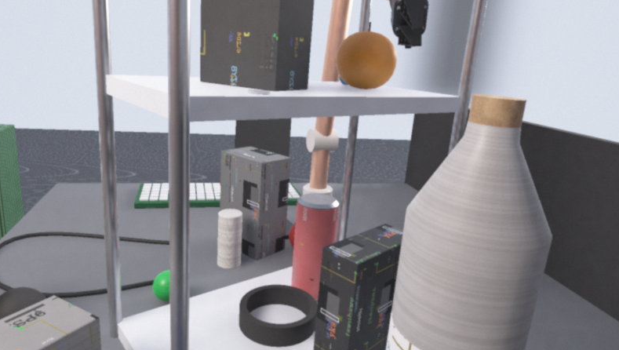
Q1. What's the camera depth reading for the box at <256, 197>? Tell me briefly.
A1. Somewhere near 67.8 centimeters.

Q2. Calculate the distance from the bottle at <471, 249> to the box at <256, 197>. Answer in a sentence.
A2. That's roughly 47.0 centimeters.

Q3. In this picture, how far from the camera is the bottle at <471, 249>? Tell me briefly.
A3. 24.1 centimeters or so.

Q4. Determine whether the surface at <307, 209> is located at a distance greater than 100 centimeters from the camera.
A4. no

Q5. How much more remote from the camera is the surface at <210, 60> than the surface at <343, 287>? Tell me briefly.
A5. Approximately 5.8 centimeters.

Q6. How far does the camera sit from the surface at <428, 246>? Tell me briefly.
A6. Roughly 25.7 centimeters from the viewpoint.

Q7. Give me the depth of the surface at <59, 345>. Tell me briefly.
A7. Depth: 33.8 centimeters.

Q8. I'd like the distance from the camera to the surface at <104, 163>. Answer in a sentence.
A8. It's roughly 44.0 centimeters from the lens.

